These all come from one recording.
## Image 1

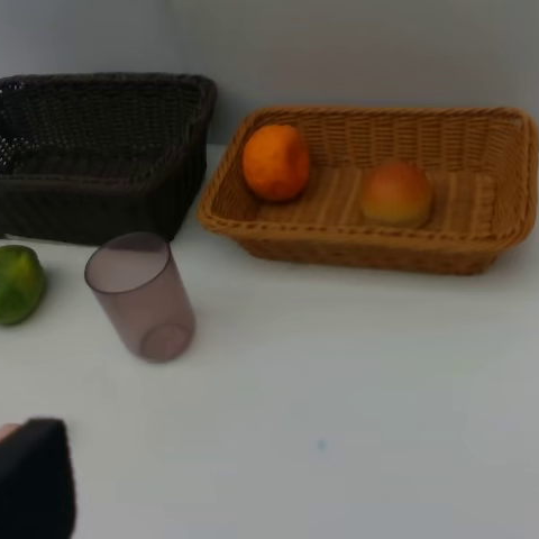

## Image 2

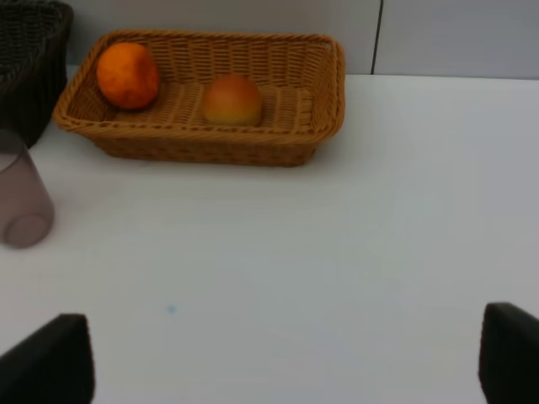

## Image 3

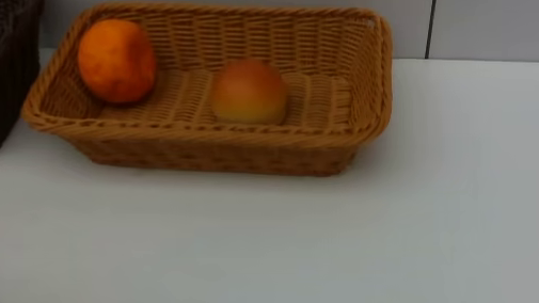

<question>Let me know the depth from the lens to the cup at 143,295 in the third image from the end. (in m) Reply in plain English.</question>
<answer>It's roughly 0.517 meters from the lens.</answer>
